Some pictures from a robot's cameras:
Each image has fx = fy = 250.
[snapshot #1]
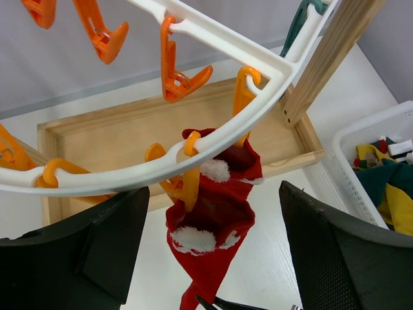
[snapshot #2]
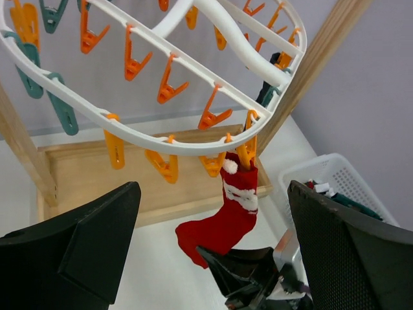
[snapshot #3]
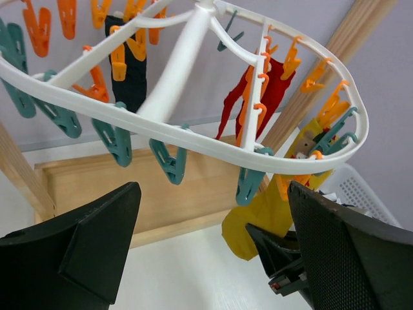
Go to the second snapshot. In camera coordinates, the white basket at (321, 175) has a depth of 79.4 centimetres.
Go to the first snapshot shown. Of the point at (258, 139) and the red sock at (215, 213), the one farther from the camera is the point at (258, 139).
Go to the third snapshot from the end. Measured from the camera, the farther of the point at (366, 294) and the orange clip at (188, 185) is the orange clip at (188, 185).
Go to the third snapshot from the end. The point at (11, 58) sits 50.1 centimetres from the camera.
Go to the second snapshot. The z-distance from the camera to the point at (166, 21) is 30.4 centimetres.
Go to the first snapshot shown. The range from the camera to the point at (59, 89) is 61.2 centimetres.
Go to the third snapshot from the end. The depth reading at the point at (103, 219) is 9.2 centimetres.
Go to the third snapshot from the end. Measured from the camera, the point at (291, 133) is 58.3 centimetres away.
